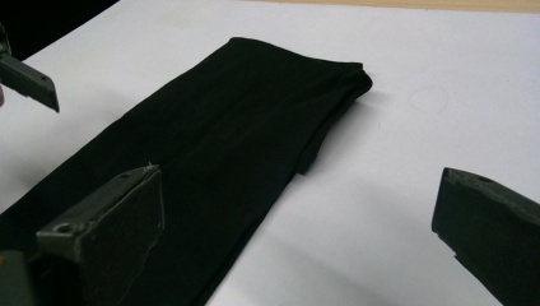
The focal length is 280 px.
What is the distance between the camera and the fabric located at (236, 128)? 0.25 m
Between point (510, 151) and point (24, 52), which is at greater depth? point (24, 52)
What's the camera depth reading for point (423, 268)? 0.15 m
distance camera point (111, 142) 0.28 m
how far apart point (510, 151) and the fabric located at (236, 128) 0.20 m
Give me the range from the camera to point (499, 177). 0.17 m
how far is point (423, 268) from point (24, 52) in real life 0.76 m
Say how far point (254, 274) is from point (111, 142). 0.21 m
